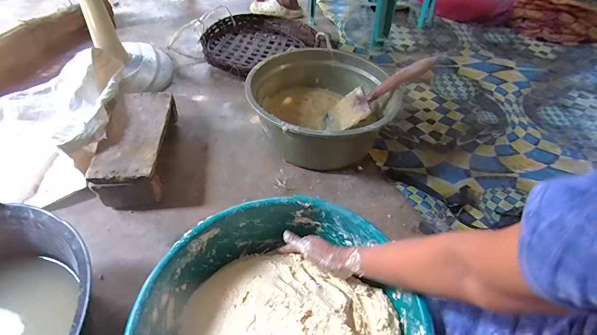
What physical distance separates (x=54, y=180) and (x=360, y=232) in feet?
2.607

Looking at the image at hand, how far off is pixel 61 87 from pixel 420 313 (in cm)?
126.1

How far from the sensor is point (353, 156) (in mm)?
957

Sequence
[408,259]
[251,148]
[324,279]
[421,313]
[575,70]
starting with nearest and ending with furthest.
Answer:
[408,259] → [421,313] → [324,279] → [251,148] → [575,70]

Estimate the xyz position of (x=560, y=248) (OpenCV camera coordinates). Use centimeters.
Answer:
(19.1, 5.9, 24.1)

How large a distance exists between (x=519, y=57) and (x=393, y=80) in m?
0.836

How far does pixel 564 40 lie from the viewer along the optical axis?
1455 millimetres

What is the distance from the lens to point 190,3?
1804 mm

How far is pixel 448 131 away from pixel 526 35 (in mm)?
853

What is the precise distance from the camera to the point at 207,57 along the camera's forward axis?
4.156 ft

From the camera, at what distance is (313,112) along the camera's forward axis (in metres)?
1.072

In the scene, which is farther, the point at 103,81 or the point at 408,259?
the point at 103,81

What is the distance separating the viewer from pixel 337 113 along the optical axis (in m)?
1.016

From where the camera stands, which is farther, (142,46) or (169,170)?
(142,46)

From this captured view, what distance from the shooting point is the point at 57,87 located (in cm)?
112.1

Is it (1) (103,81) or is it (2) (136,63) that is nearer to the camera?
(1) (103,81)

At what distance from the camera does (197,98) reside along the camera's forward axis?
3.873ft

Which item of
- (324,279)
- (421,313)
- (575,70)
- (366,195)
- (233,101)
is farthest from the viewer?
(575,70)

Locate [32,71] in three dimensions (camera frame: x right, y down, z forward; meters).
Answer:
(-1.023, -0.370, 1.273)

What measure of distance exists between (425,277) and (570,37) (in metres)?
1.630

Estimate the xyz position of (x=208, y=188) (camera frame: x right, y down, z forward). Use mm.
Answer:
(-240, 56, 882)

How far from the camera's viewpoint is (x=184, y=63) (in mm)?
1345

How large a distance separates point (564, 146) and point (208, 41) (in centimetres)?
129.5
